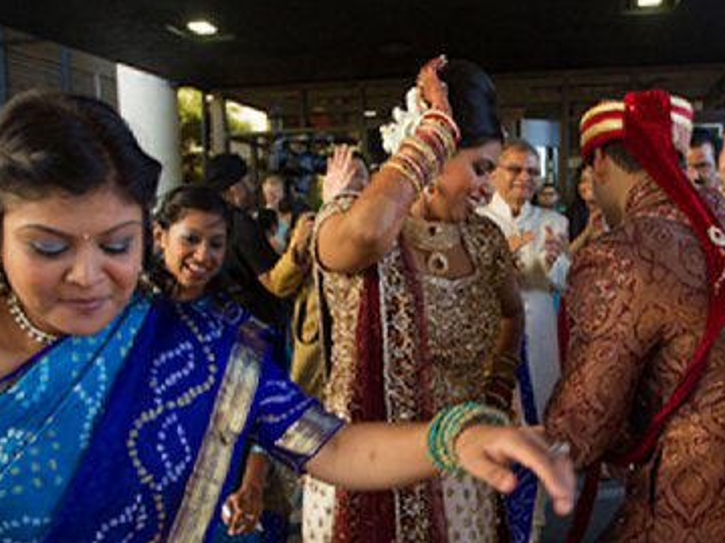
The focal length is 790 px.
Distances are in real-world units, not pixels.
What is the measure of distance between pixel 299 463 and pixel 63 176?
0.50m

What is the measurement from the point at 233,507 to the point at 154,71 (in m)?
7.98

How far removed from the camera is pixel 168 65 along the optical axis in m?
8.59

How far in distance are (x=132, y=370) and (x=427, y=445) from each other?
0.44 meters

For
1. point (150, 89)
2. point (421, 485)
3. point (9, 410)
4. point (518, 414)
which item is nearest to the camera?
point (9, 410)

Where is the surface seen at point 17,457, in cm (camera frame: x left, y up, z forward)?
(45, -24, 106)

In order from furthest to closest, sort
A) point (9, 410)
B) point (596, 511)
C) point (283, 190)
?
point (283, 190) → point (596, 511) → point (9, 410)

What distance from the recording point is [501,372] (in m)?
1.92

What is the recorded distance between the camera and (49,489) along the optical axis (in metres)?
1.07

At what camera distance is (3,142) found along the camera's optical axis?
107 cm

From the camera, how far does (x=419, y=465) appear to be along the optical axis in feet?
3.35

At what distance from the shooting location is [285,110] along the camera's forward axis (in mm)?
10191

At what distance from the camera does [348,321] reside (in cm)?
173

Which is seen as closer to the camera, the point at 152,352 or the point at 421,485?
the point at 152,352

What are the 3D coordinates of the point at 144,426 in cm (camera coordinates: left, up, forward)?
(31, -22, 113)

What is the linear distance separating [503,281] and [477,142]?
336 millimetres

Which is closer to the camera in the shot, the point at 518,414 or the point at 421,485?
the point at 421,485

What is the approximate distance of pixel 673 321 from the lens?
1.35 m

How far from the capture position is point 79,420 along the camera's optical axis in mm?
1086

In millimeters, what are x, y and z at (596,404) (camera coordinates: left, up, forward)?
(-403, -229, 1334)

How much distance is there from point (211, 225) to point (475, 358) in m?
0.85

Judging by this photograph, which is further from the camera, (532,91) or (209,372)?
(532,91)

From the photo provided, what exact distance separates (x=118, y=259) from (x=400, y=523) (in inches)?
34.4
